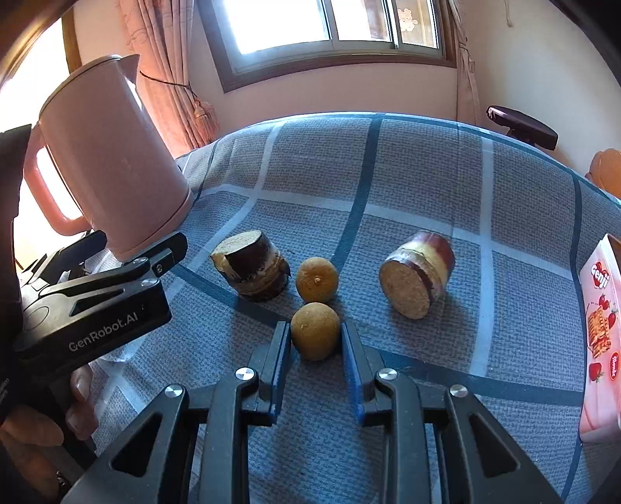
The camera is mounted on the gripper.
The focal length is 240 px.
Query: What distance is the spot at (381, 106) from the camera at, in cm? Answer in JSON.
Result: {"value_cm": 113.8}
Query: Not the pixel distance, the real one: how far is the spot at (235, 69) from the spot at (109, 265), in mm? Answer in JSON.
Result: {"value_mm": 918}
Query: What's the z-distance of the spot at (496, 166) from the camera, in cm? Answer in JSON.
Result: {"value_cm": 14.1}
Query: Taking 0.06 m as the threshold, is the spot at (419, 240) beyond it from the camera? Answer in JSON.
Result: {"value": true}
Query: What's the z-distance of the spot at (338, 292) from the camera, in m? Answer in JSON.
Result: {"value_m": 0.147}
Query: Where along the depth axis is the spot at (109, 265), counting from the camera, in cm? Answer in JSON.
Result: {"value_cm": 22.7}
